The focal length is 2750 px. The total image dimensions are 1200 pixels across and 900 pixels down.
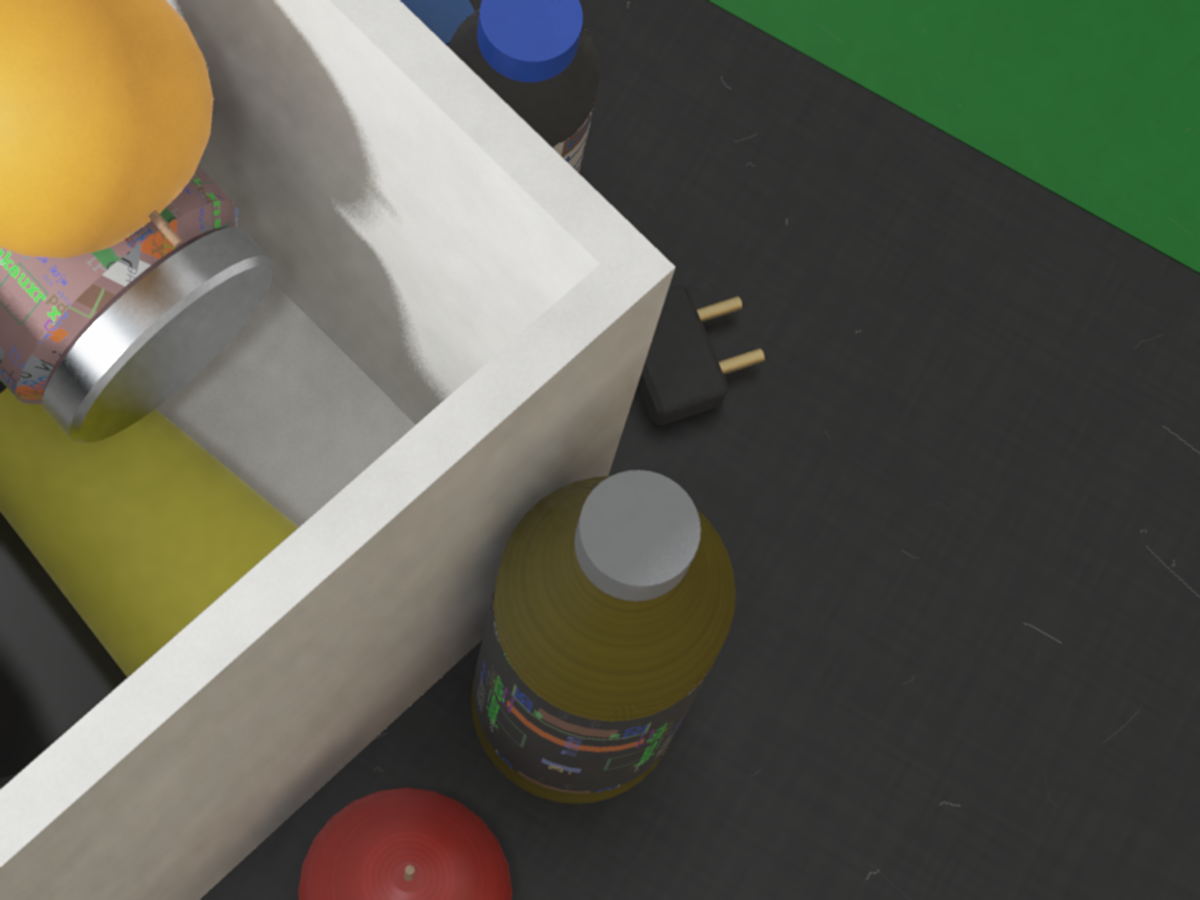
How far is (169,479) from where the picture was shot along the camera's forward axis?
0.778 m

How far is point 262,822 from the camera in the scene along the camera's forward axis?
79.3 centimetres

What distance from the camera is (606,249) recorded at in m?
0.651

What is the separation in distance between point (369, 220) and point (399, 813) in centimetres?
16.6

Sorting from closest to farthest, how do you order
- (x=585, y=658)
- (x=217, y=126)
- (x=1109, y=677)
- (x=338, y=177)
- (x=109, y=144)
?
(x=109, y=144), (x=585, y=658), (x=338, y=177), (x=217, y=126), (x=1109, y=677)

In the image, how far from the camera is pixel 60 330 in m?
0.727

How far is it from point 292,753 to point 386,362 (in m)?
0.144

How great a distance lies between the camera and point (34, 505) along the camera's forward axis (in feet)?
2.566

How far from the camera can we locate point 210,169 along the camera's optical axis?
2.757ft

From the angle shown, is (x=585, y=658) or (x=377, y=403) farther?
(x=377, y=403)

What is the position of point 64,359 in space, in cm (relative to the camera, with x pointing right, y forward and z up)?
(-14.3, 73.1, 2.4)

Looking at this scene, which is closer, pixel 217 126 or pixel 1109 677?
pixel 217 126

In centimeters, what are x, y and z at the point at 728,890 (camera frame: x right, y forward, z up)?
(3.9, 82.6, -13.3)

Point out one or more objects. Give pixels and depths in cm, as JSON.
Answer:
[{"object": "plug", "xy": [687, 360], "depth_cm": 86.6}]

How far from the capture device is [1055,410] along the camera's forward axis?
2.917ft

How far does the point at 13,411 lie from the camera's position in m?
0.784

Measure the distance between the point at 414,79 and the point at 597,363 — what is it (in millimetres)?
81

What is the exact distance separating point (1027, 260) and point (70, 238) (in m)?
0.355
